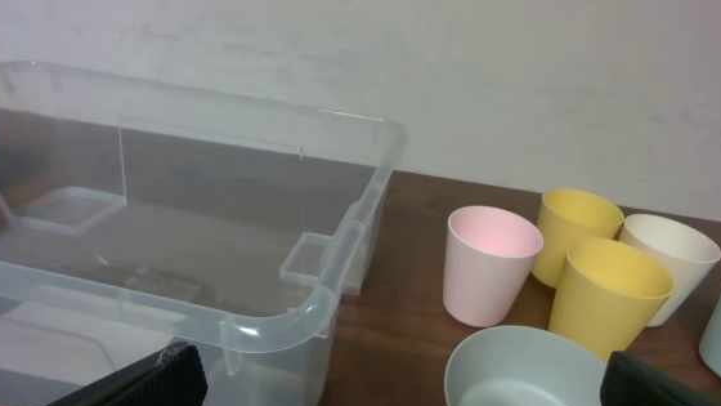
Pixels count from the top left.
Left or right of the claw is the white bowl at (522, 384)? -> right
find the forward offset of the white bowl from the fingertips along the gripper's axis -> approx. 15.8 cm
In the camera on the hand, the white bowl is how much up or down from the gripper center line? -> 15.7 cm down
